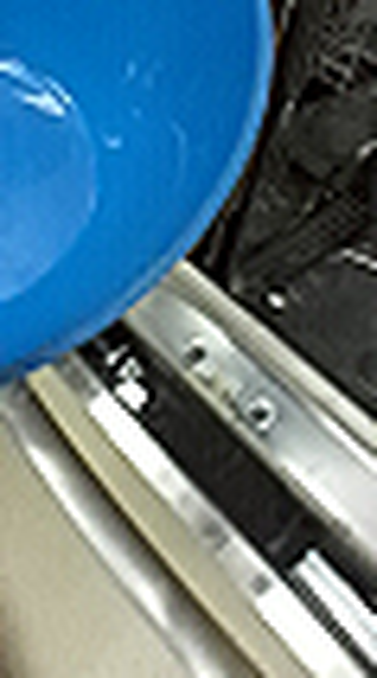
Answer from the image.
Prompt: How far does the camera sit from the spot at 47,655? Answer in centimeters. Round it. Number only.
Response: 78

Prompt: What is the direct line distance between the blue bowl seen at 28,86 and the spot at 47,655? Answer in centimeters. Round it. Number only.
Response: 78

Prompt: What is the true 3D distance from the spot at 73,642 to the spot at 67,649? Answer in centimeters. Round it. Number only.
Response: 1

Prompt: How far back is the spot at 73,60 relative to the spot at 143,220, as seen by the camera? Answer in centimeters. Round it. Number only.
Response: 4

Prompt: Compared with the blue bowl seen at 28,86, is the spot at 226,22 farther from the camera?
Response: Nope

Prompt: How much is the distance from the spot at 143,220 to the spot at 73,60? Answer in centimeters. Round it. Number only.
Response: 8

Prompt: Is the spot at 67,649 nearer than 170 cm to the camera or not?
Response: Yep

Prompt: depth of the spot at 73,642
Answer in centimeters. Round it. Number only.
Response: 79

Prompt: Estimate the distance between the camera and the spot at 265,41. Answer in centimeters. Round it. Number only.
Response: 13

